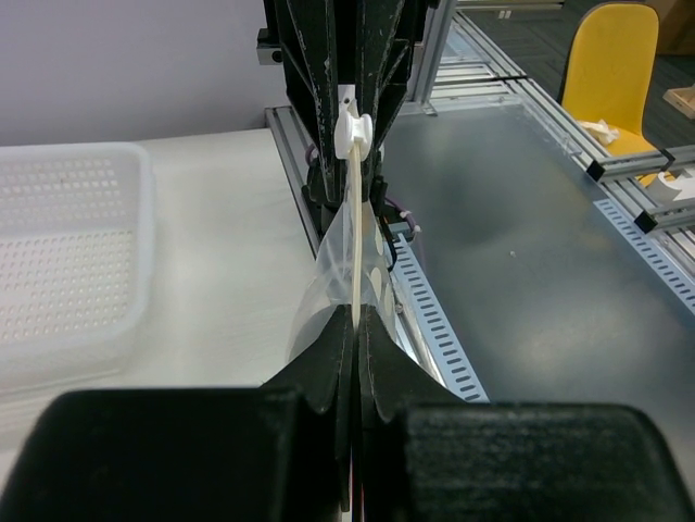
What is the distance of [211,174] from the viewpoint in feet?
2.073

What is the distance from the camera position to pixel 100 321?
463 millimetres

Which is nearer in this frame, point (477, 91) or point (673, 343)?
point (673, 343)

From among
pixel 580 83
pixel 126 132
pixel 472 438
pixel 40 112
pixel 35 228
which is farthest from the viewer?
pixel 580 83

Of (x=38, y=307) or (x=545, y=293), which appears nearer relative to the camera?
(x=38, y=307)

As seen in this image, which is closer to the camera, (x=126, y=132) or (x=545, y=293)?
(x=545, y=293)

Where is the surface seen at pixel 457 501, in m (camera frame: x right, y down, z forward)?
(0.007, 0.017, 0.029)

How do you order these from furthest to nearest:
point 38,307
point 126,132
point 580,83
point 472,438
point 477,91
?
point 580,83
point 477,91
point 126,132
point 38,307
point 472,438

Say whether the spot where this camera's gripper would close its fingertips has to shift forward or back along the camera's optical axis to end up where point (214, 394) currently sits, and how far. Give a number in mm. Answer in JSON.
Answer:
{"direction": "back", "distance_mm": 115}

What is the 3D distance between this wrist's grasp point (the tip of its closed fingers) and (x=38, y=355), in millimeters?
323

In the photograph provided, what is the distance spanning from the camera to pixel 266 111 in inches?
28.91

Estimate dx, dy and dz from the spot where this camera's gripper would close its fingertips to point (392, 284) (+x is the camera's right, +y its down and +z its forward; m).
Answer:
(0.049, 0.010, 0.392)

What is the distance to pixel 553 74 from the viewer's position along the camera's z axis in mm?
2775

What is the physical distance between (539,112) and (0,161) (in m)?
0.872

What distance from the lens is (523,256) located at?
1.970ft

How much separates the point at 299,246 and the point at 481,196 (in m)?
0.305

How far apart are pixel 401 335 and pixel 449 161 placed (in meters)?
0.350

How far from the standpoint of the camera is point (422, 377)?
3.29 inches

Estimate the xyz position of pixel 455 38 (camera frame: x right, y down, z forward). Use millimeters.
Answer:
(248, -538, 1017)

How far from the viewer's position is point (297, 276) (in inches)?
21.09

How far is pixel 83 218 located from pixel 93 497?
594mm

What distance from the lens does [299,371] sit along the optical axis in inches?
3.48

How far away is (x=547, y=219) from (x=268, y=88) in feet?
1.634

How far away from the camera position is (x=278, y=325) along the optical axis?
48.9cm

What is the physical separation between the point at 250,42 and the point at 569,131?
607mm

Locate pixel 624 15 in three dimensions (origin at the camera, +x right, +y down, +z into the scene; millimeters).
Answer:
(859, -776, 1326)

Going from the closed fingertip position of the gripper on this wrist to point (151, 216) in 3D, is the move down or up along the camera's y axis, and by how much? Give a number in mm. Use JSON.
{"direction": "up", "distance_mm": 65}
